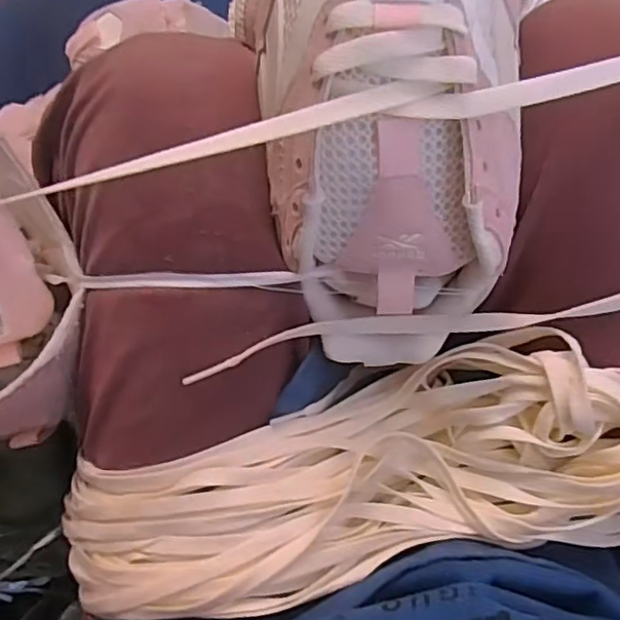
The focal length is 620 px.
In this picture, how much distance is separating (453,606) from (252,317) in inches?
5.79

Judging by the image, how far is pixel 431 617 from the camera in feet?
0.784

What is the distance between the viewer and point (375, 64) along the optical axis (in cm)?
21.9

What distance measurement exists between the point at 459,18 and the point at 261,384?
17.0cm

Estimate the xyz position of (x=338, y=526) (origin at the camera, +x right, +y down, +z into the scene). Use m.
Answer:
(0.014, 0.105, 0.291)

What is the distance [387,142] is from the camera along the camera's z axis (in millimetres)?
231

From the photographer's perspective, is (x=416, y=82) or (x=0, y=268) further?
(x=0, y=268)

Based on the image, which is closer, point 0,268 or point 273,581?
point 273,581

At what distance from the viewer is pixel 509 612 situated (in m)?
0.231

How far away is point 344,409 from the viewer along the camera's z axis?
12.11 inches

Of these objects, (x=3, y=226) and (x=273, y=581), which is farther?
(x=3, y=226)

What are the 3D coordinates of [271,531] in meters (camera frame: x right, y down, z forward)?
(-0.017, 0.102, 0.277)

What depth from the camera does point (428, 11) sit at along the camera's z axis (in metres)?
0.214

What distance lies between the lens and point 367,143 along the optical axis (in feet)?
0.757

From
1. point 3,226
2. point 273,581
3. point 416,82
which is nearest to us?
point 416,82

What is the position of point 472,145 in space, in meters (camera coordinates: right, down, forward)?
(0.059, -0.058, 0.227)

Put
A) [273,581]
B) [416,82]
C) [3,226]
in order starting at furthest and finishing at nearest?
[3,226], [273,581], [416,82]

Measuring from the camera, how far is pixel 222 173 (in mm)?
262

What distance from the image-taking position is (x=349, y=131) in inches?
9.05

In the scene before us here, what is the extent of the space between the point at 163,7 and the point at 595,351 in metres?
0.402

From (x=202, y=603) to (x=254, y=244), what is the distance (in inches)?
6.31

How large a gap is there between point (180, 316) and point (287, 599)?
0.444 ft

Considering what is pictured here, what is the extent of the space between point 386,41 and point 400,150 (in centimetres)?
3.7
